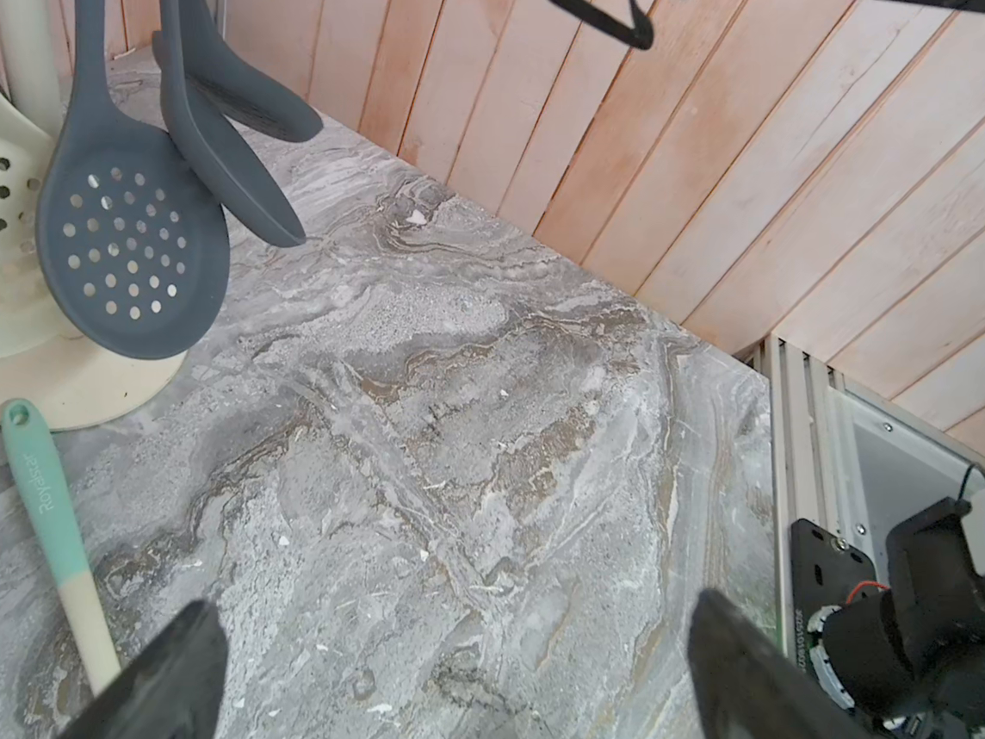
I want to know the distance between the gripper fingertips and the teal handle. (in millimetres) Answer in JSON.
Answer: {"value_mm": 310}
